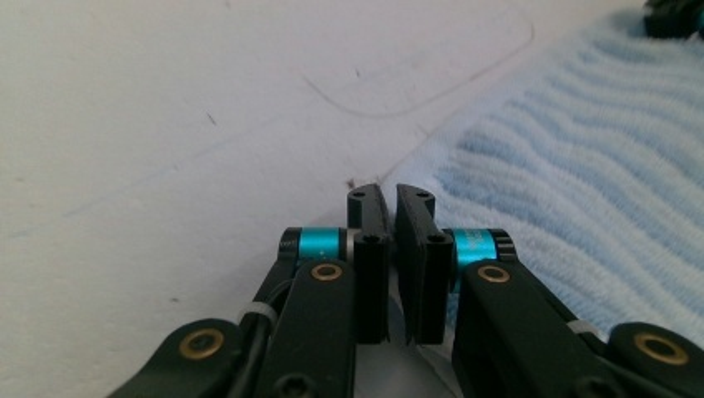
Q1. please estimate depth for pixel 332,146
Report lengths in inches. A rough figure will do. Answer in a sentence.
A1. The range from the camera to pixel 332,146 is 5 inches.

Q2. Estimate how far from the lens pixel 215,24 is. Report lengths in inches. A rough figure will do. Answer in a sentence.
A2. Along the camera's viewing axis, pixel 215,24 is 6 inches out.

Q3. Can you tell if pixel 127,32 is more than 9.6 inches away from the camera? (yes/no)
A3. No.

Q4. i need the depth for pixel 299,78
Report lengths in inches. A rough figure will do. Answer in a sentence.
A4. The distance between the camera and pixel 299,78 comes out to 6 inches.

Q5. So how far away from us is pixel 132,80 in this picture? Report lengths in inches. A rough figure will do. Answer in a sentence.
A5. In this image, the depth of pixel 132,80 is roughly 5 inches.

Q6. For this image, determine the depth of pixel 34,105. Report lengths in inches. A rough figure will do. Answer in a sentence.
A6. The photo places pixel 34,105 at a depth of 5 inches.

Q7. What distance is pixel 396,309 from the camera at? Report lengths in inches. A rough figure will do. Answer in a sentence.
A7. The camera depth at pixel 396,309 is 4 inches.

